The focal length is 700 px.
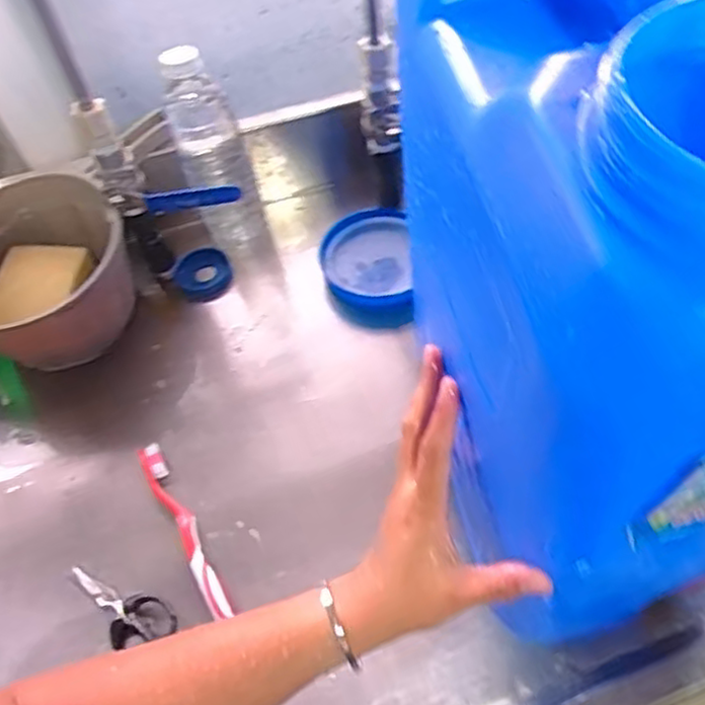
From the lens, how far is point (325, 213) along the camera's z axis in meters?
0.825

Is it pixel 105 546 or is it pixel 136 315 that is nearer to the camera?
pixel 105 546

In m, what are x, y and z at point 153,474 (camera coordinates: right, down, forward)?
(-0.165, 0.102, 0.618)

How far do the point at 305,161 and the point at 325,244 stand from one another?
11.2cm

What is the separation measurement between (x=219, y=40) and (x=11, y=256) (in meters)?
0.309

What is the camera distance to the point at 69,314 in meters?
0.648

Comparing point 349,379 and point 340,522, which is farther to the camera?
point 349,379

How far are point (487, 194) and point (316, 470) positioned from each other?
379mm

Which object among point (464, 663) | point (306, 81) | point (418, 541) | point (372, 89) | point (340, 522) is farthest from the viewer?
point (306, 81)

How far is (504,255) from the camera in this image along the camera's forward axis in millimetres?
271

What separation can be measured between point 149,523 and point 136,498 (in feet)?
0.083

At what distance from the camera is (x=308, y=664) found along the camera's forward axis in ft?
1.373

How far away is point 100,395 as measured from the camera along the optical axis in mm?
701

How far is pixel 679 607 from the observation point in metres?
0.503

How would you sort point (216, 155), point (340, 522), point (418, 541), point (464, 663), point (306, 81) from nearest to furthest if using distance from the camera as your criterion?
point (418, 541)
point (464, 663)
point (340, 522)
point (216, 155)
point (306, 81)

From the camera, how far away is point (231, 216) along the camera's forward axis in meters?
0.770

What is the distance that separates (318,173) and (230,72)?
0.147 m

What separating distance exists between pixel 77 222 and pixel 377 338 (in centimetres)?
33.3

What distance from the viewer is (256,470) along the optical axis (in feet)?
2.016

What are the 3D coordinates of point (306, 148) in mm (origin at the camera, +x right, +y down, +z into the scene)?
(-48, -229, 772)

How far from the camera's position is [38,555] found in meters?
0.610

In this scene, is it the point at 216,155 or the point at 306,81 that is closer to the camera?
the point at 216,155

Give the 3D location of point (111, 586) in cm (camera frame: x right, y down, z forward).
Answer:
(-18.8, 18.5, 58.7)
